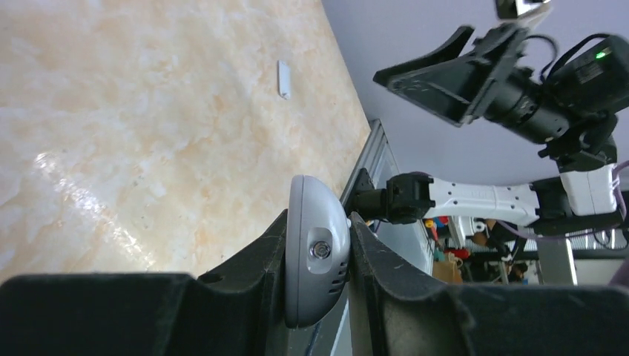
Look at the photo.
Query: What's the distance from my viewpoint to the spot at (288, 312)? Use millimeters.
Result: About 88 mm.
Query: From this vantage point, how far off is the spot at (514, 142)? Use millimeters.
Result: 795 mm.
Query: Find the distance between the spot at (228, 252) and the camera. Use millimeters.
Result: That's 368 mm.
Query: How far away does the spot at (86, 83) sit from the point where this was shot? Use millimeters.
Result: 264 mm.
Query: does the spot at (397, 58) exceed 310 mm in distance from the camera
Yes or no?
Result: yes
